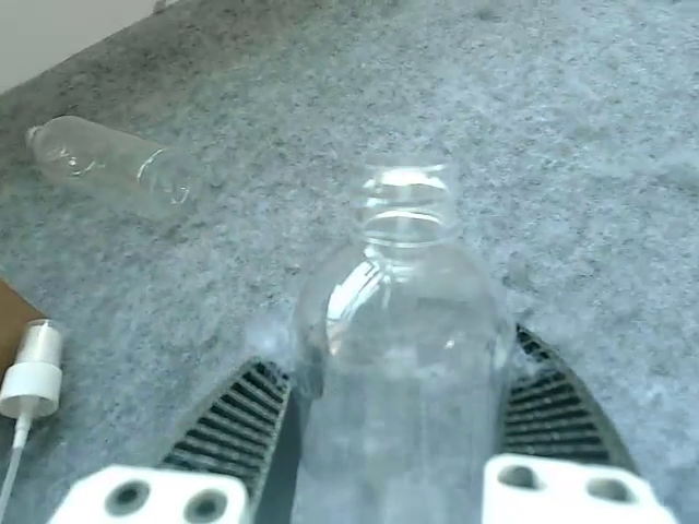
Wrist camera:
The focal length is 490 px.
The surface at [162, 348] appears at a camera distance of 23.3 centimeters.
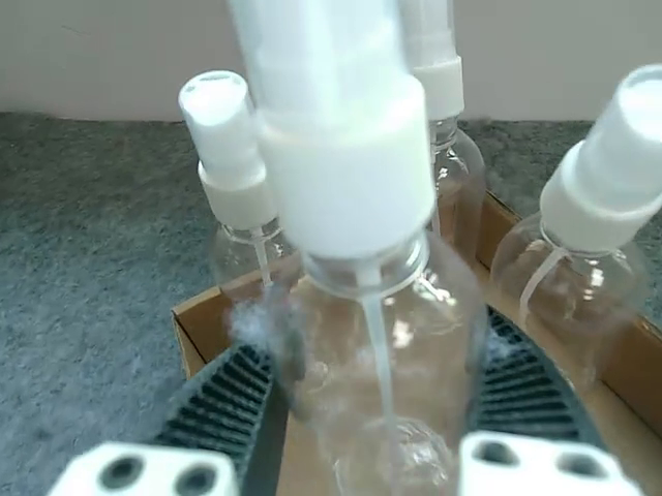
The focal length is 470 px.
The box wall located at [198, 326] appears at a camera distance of 20.7 centimeters.
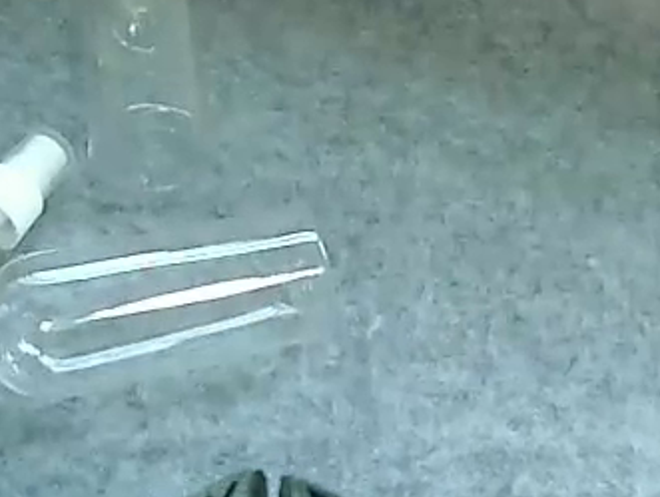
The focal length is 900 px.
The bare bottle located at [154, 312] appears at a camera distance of 27.9 centimeters.
